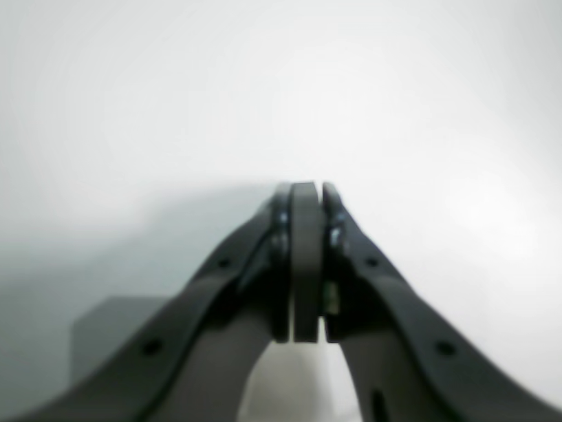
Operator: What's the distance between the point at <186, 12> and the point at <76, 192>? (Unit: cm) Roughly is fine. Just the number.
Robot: 7
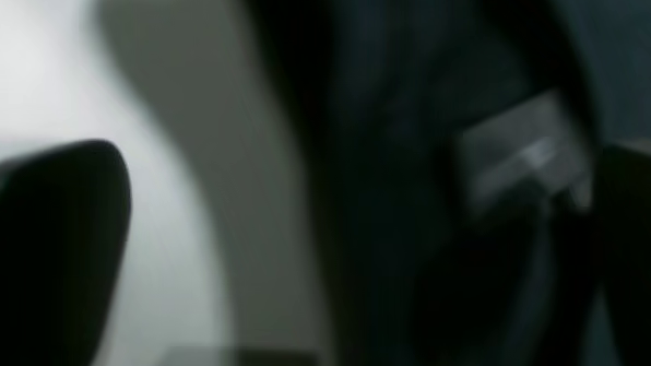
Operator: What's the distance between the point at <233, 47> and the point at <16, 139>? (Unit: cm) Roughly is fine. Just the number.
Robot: 5
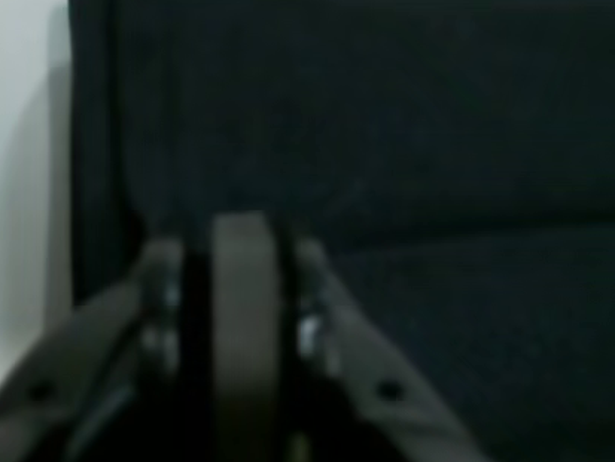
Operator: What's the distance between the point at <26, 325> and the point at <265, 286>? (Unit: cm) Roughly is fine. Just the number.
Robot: 11
